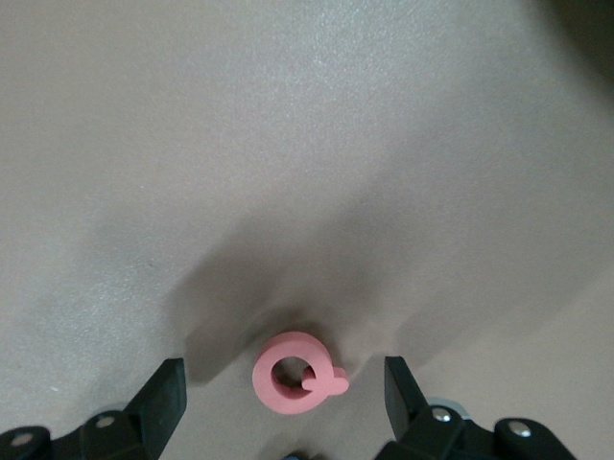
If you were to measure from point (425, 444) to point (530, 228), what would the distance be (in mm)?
100

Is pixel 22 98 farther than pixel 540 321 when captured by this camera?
No

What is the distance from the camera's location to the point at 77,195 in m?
0.142

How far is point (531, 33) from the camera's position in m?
0.137

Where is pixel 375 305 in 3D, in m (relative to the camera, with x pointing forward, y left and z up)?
(0.153, -0.027, -0.030)

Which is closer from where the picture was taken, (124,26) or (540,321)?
(124,26)

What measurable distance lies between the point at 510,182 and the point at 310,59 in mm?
92

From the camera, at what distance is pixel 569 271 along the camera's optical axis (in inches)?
6.05

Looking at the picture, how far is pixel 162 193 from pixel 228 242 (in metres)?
0.032

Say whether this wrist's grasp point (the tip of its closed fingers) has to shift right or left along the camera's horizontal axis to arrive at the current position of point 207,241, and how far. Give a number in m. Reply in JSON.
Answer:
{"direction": "left", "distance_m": 0.029}

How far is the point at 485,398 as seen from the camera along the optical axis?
16.2cm

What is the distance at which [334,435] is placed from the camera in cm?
16.3

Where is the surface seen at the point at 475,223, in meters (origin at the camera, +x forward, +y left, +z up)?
(0.149, -0.067, 0.003)

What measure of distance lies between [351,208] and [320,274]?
0.096 feet

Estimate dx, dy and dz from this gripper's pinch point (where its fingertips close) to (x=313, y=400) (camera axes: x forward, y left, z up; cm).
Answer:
(-1.2, -1.2, -1.0)

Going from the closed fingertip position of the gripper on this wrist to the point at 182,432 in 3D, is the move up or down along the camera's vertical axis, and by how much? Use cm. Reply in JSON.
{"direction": "down", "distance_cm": 2.8}

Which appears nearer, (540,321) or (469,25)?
(469,25)

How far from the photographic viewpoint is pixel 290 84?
0.452 ft

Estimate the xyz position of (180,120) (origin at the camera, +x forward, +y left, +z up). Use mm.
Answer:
(139, 48, 42)

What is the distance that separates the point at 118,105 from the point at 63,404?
12.6 centimetres

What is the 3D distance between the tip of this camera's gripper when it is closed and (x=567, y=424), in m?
0.130

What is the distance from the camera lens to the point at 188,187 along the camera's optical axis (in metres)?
0.143

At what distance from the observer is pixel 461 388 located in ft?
0.528

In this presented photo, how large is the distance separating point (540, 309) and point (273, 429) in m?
0.126

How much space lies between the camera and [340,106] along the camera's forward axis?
140 millimetres
